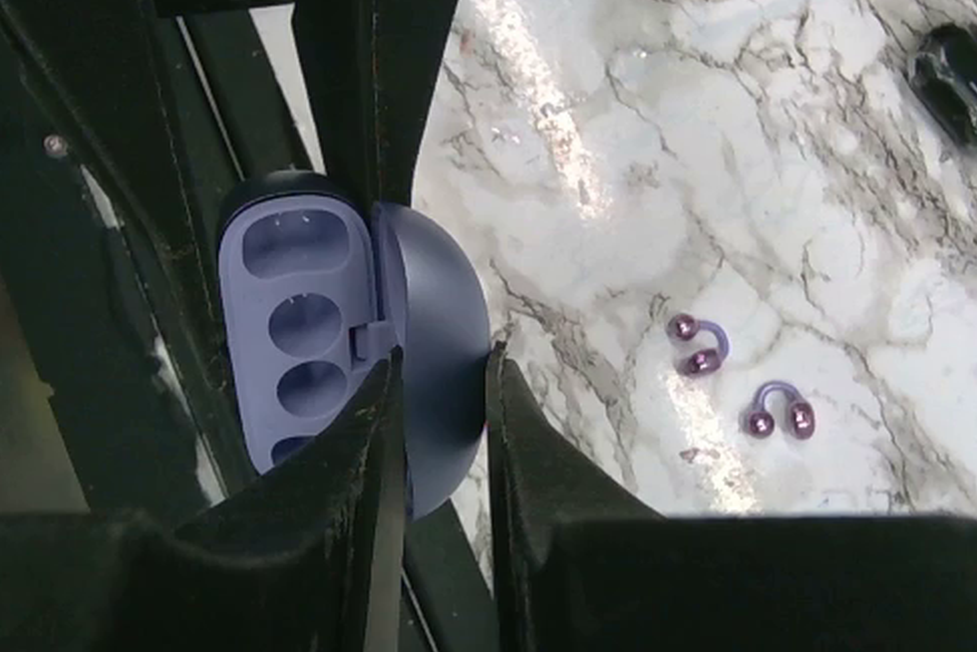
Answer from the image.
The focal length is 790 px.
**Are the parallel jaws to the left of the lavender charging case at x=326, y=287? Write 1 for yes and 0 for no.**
0

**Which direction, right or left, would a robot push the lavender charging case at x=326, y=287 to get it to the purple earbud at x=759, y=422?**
right

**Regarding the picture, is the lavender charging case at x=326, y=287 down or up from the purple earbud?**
up

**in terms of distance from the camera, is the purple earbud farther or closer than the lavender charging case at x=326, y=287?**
farther

